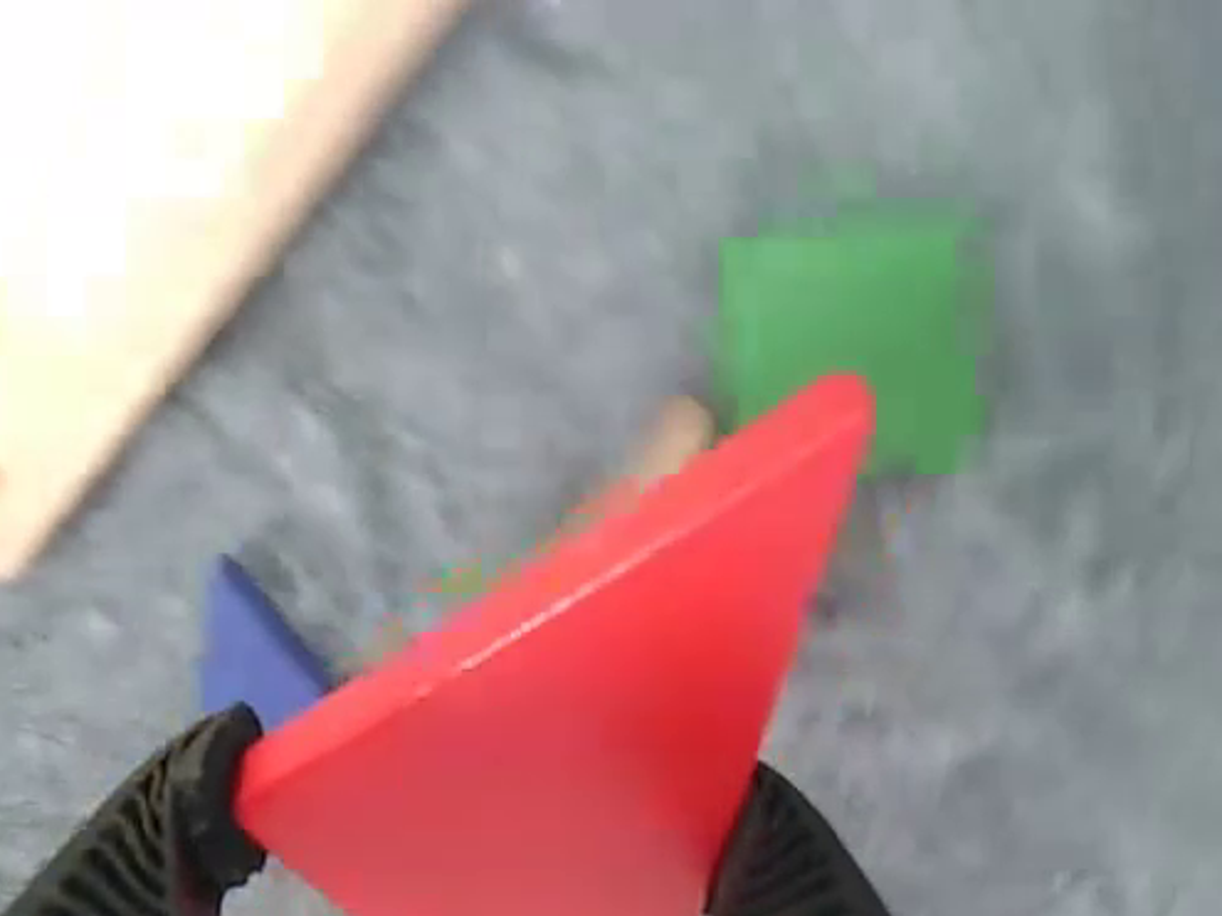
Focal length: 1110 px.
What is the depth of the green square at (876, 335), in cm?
18.1
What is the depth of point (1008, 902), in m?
0.218
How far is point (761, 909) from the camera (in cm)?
10.1
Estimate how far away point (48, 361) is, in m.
0.174
